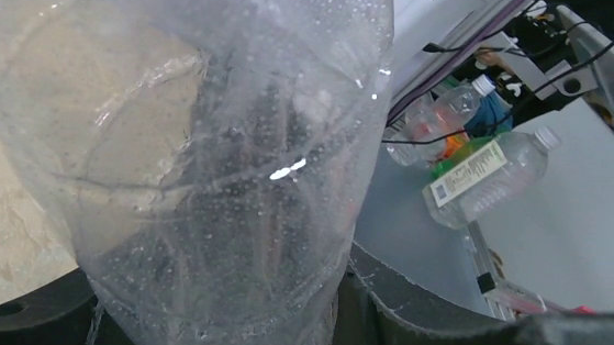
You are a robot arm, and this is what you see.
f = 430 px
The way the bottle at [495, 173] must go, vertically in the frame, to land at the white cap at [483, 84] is up.
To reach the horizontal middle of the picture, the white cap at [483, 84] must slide left.
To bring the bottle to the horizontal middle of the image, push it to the left.
